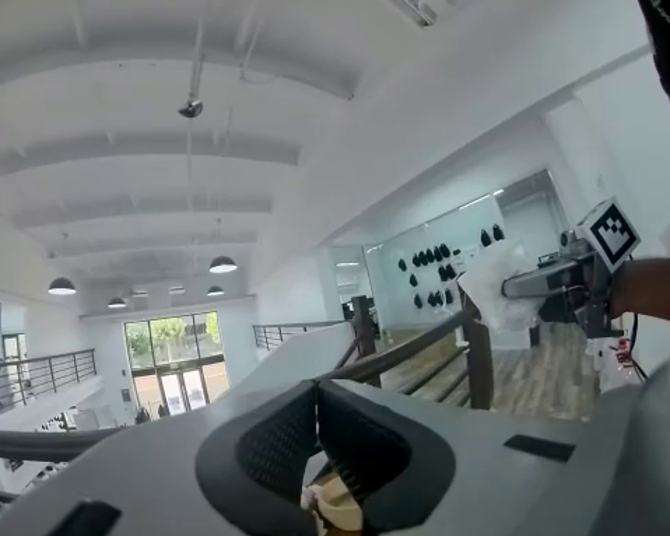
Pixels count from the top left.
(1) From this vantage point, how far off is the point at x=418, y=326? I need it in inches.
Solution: Approximately 145.6 inches.
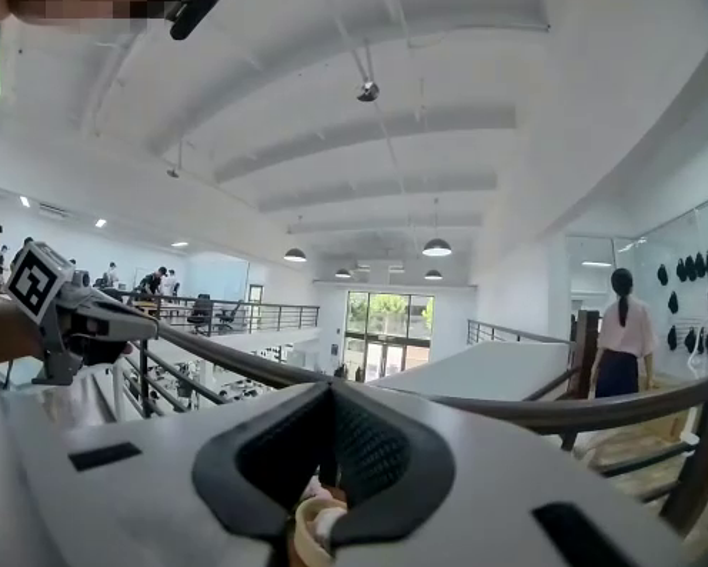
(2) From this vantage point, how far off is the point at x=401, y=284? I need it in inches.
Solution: Approximately 271.3 inches.
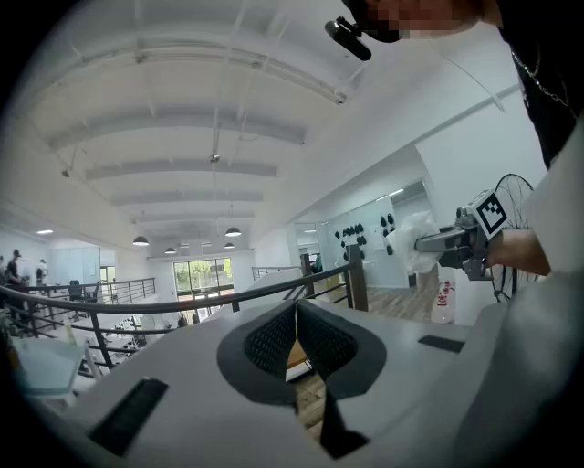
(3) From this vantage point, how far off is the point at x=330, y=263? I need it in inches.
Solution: Approximately 182.6 inches.
